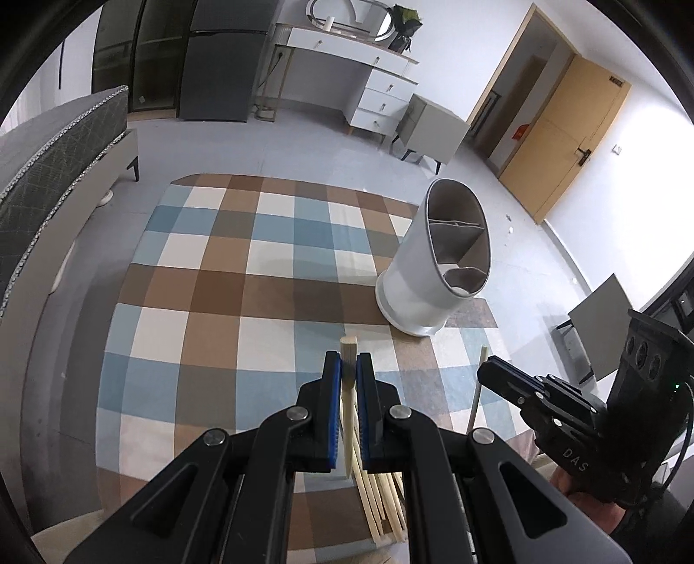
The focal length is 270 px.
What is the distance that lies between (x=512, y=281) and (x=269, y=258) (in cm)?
133.4

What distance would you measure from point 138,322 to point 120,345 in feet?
0.113

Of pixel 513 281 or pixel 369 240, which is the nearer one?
pixel 369 240

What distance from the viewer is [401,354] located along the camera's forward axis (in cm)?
32.6

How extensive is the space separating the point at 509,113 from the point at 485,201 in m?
2.519

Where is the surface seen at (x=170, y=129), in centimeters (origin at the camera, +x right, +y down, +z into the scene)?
(-104.6, -98.9, 110.4)

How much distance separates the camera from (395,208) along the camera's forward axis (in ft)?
1.743

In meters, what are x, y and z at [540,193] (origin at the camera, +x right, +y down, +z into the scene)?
(1.980, -1.049, 2.052)

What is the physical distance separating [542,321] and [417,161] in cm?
142.4

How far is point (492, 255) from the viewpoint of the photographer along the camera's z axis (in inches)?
51.81

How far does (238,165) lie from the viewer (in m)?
1.061

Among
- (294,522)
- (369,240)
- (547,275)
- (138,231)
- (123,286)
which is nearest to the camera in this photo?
(294,522)

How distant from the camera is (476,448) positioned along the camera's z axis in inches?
2.18

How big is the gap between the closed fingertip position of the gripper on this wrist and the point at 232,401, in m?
0.163

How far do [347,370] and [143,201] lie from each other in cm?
107.2

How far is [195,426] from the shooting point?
202mm

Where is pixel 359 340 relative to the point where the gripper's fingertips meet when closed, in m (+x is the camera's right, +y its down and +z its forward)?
(0.017, 0.019, 0.188)

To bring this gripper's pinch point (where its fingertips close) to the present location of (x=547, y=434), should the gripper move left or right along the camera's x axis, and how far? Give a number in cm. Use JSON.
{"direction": "right", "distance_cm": 11.4}

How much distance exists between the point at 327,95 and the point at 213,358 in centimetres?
224.0

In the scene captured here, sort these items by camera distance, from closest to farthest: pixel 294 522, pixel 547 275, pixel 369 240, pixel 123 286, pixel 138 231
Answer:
pixel 294 522 → pixel 123 286 → pixel 369 240 → pixel 138 231 → pixel 547 275

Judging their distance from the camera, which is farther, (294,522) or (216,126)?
(216,126)

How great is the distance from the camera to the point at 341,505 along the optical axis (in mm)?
200

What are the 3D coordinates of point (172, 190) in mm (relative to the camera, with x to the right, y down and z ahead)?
(-298, -182, 363)

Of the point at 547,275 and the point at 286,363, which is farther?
the point at 547,275

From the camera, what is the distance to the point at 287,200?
1.426 feet

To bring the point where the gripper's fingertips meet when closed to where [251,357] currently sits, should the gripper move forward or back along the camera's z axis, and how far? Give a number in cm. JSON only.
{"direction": "forward", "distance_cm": 13.3}

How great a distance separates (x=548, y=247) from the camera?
1905 millimetres
